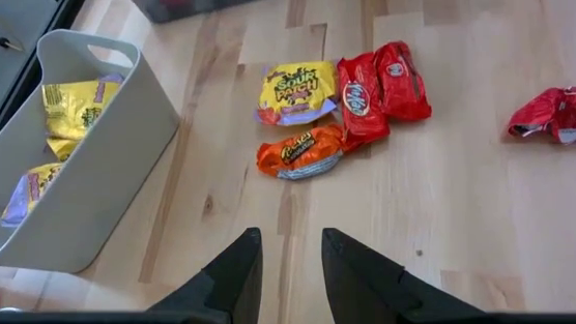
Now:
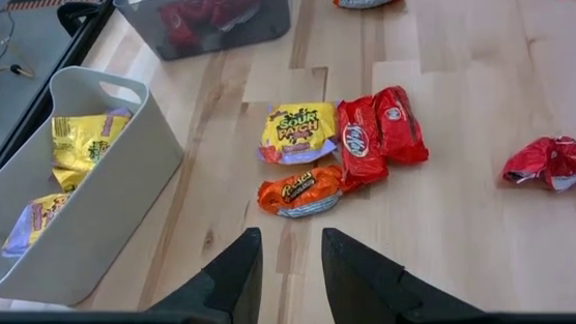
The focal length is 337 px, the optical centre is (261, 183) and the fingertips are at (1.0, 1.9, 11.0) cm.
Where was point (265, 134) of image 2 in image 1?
[263, 95]
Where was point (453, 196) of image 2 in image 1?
[456, 152]
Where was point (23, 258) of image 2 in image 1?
[20, 227]
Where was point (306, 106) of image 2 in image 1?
[304, 65]
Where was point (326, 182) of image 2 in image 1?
[327, 142]
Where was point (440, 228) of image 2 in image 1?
[443, 185]
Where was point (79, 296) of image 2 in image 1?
[81, 264]
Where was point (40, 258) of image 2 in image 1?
[38, 227]
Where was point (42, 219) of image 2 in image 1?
[40, 189]
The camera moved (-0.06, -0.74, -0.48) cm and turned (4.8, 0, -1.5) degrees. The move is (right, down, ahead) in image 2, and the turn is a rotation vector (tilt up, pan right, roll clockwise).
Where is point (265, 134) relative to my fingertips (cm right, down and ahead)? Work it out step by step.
Same point in image 1: (263, 95)
Lens distortion: small
Corrected for the turn = (263, 95) rotated by (-4.8, 0, 1.5) degrees = (265, 125)
Shift in y = 125 - 134 = -9 px, too small to triangulate
Depth by eye ~ 31.3 cm
Right of the camera = (x - centre x) * depth / focal length = (265 - 261) * 31.3 / 337 = 0.4 cm
Down from the camera = (y - centre y) * depth / focal length = (134 - 183) * 31.3 / 337 = -4.6 cm
Offset = (right, down, depth) - fingertips = (0.4, -4.6, 31.3) - (1.0, 1.9, 11.0) = (-0.6, -6.5, 20.3) cm
Between the fingers? no
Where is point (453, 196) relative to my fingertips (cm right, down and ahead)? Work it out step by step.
Same point in image 1: (456, 152)
Lens distortion: small, but there's too little parallax to triangulate reliably
Depth by eye ~ 24.5 cm
Right of the camera = (x - centre x) * depth / focal length = (453 - 261) * 24.5 / 337 = 14.0 cm
Down from the camera = (y - centre y) * depth / focal length = (196 - 183) * 24.5 / 337 = 0.9 cm
Offset = (right, down, depth) - fingertips = (14.0, 0.9, 24.5) - (1.0, 1.9, 11.0) = (13.0, -1.0, 13.5) cm
Between the fingers? no
